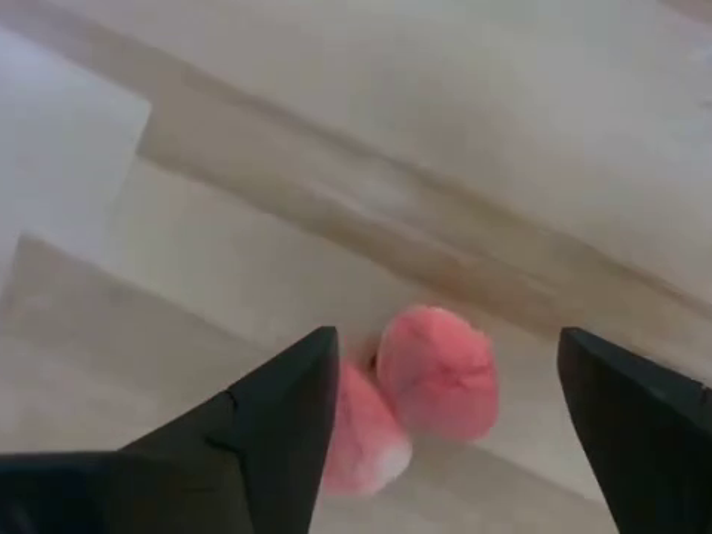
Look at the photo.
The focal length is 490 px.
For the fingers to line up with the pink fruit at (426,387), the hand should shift 0.8 cm left.
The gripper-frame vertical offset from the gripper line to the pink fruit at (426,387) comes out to 0.9 cm down.
